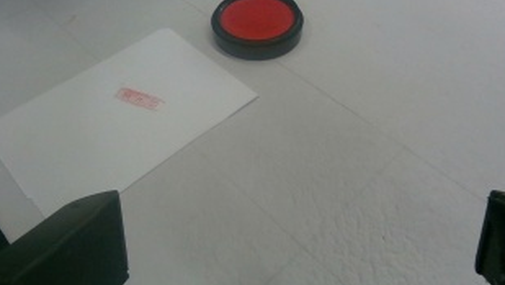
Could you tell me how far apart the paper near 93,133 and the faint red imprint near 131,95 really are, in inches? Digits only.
1.4
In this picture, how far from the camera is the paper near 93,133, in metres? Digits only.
0.224
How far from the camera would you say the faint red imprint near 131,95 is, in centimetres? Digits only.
24.0
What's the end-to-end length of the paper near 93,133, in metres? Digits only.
0.146
